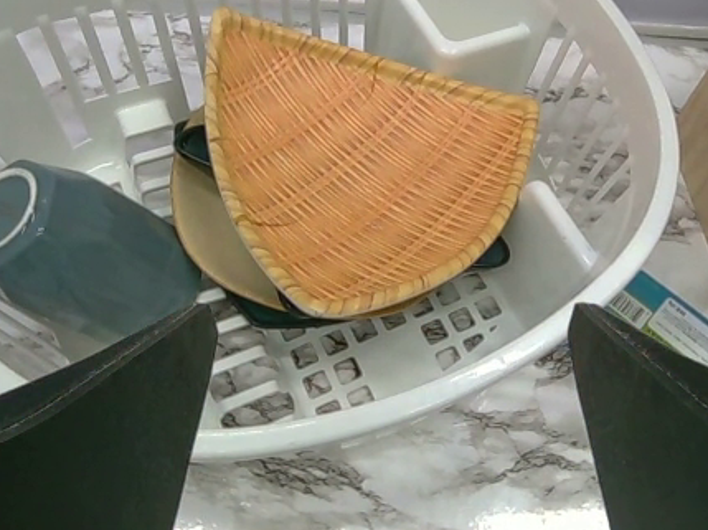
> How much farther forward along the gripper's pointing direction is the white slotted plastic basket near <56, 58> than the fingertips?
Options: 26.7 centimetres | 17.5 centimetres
26.7 centimetres
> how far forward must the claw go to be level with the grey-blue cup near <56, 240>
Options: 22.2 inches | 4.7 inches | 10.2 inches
4.7 inches
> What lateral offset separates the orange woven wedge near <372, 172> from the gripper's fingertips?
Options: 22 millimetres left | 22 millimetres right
22 millimetres left
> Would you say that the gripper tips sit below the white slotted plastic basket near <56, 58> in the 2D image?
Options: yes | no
yes
